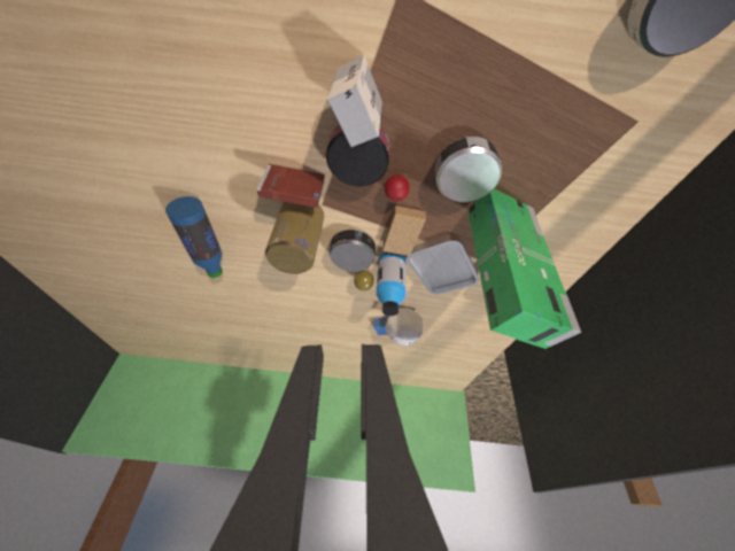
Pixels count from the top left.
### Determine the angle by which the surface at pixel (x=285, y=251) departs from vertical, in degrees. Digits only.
90

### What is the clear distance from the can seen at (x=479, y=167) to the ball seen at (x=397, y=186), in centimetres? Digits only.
4

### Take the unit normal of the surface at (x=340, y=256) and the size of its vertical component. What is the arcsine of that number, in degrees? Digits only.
90

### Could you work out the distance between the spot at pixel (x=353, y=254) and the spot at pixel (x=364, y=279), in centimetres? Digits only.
8

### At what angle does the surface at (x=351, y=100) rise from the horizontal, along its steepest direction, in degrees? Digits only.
0

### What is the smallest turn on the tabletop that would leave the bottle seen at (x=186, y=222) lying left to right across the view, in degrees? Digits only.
85

